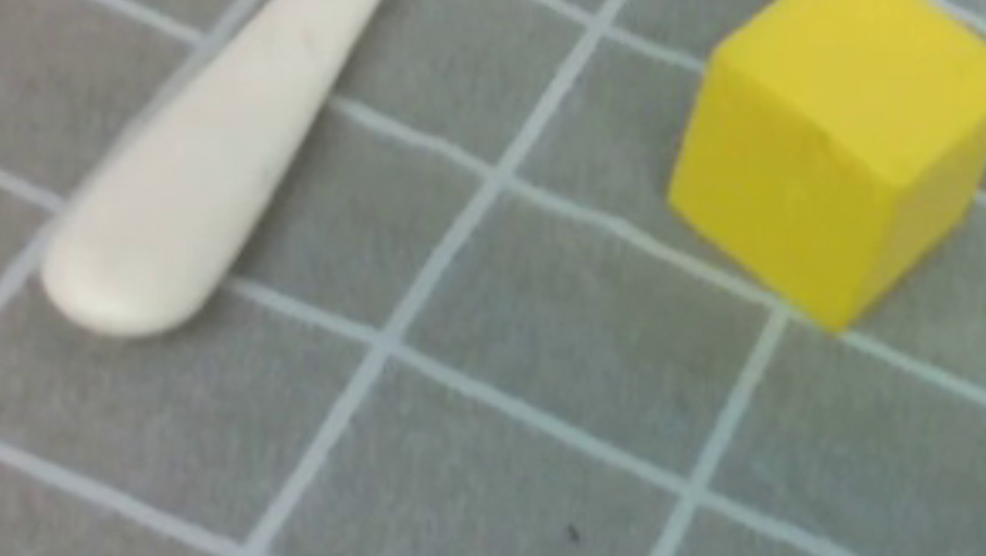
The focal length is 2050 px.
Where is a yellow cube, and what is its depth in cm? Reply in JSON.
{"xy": [852, 144], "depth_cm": 29.1}
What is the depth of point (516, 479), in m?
0.287
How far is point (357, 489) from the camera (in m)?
0.280
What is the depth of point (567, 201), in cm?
31.7
